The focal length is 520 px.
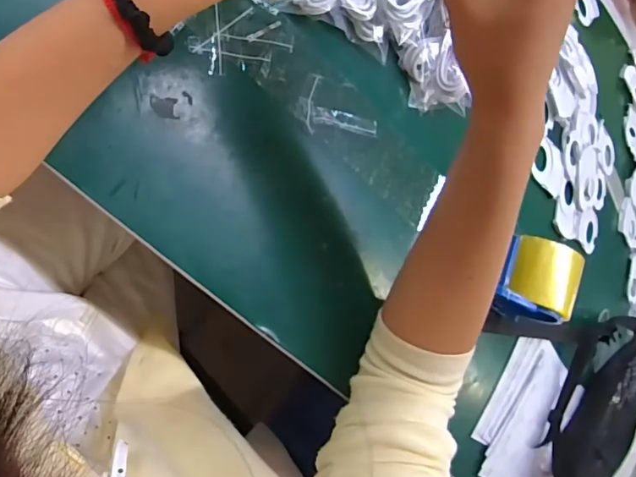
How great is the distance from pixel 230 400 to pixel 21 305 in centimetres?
90.3

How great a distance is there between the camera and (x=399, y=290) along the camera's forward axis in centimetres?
36.7

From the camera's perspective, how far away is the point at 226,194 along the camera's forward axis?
1.150ft

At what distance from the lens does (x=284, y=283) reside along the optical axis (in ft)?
1.259

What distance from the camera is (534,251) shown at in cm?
44.7

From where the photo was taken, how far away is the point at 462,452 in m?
0.553

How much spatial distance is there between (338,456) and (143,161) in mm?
240

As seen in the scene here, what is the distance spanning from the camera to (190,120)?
330 millimetres

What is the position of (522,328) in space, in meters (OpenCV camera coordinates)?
(0.240, 0.102, 0.554)

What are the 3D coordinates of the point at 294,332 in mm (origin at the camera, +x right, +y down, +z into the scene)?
(-16, 70, 391)

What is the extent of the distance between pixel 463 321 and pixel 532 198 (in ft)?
0.961

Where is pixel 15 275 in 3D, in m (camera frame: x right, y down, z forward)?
(-0.275, 0.039, 0.420)

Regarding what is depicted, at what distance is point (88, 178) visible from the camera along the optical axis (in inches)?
11.70

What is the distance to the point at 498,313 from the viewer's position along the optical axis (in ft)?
1.715

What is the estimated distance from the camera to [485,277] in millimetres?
326

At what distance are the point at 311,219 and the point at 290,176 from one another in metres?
0.036
